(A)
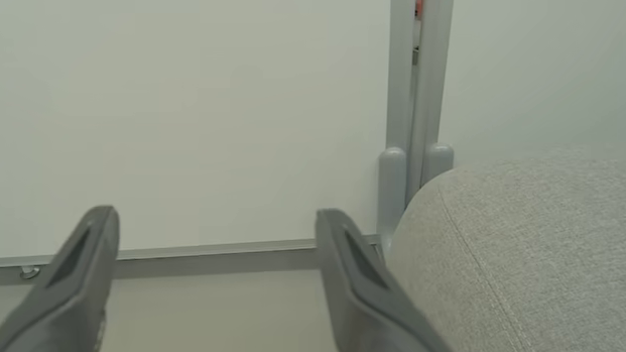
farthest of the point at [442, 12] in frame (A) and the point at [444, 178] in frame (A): The point at [442, 12] in frame (A)
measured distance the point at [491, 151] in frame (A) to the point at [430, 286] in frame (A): 43.5 cm
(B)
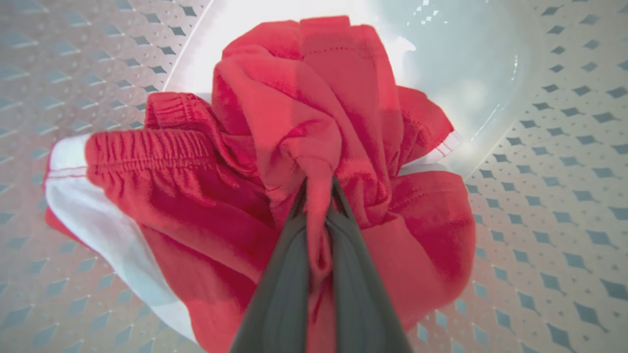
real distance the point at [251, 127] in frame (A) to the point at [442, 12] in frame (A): 29.8 cm
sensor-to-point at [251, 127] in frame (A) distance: 74.9 cm
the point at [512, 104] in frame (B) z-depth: 15.2 cm
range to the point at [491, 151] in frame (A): 81.1 cm
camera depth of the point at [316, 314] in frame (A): 79.7 cm
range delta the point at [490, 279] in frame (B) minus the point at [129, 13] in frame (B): 2.7 cm
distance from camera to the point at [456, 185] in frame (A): 49.9 cm
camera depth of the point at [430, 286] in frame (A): 42.9 cm
